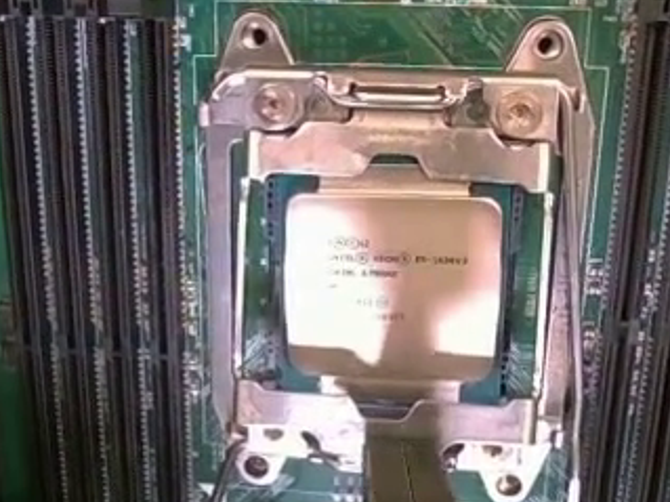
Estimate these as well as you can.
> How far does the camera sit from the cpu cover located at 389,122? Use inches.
6.1 in
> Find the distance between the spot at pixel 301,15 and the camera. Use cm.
15.8 cm
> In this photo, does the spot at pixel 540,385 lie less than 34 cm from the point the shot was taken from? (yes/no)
Yes
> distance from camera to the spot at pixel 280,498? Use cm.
19.0 cm
